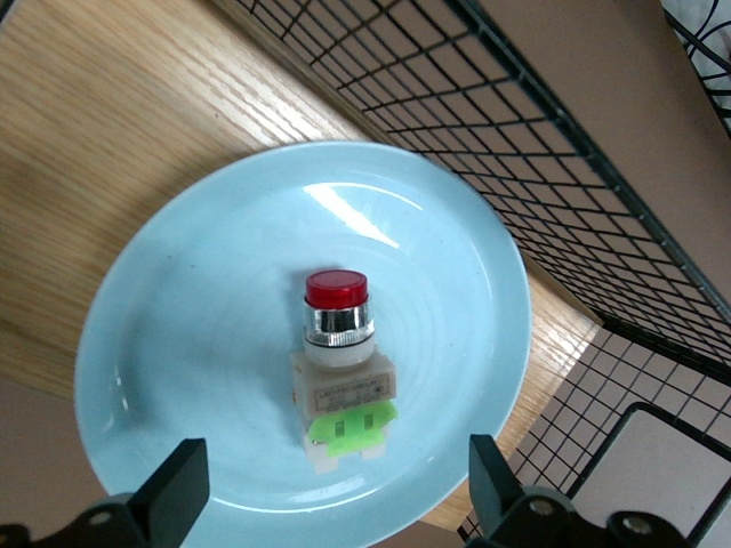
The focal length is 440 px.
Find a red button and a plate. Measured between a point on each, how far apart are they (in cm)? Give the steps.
Red button: at (337, 370), depth ~ 16.8 cm
Plate: at (207, 297), depth ~ 16.8 cm
Gap in the image plane ~ 5.7 cm
Depth gap = 16.8 - 16.8 = 0.0 cm
Total distance = sqrt(gap in the image plane**2 + depth gap**2) = sqrt(5.7**2 + 0.0**2) = 5.7 cm
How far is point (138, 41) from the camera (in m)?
0.14
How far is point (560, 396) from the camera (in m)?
0.26
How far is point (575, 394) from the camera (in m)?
0.25
